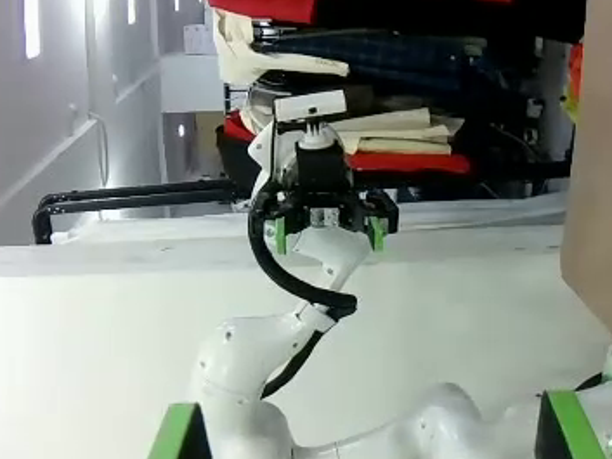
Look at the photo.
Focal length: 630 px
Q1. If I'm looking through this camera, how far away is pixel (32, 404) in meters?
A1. 2.09 m.

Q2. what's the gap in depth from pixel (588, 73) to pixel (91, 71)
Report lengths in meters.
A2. 3.26 m.

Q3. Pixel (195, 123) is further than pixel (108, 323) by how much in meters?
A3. 4.65 m.

